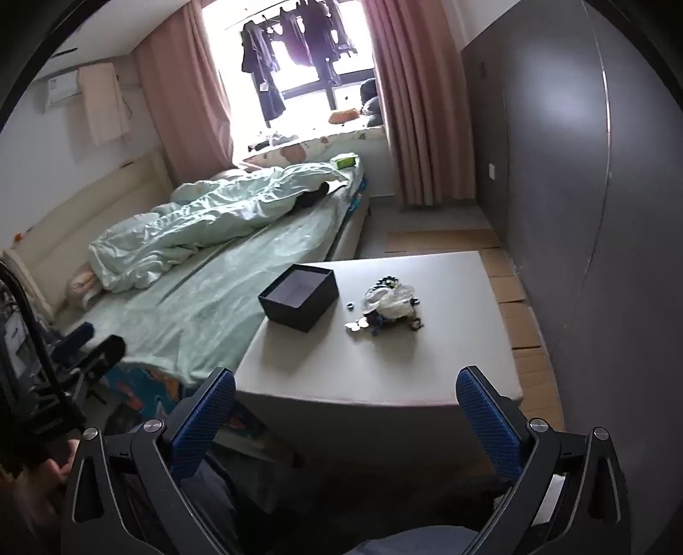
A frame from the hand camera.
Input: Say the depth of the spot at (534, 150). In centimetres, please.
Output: 66.1 centimetres
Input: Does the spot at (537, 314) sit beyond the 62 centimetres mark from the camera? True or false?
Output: true
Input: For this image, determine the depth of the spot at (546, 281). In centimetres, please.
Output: 74.2 centimetres
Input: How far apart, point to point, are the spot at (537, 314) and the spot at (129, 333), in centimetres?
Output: 140.4 centimetres
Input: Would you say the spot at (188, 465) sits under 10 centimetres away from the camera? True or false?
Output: true
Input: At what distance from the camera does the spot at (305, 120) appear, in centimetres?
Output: 234.6 centimetres
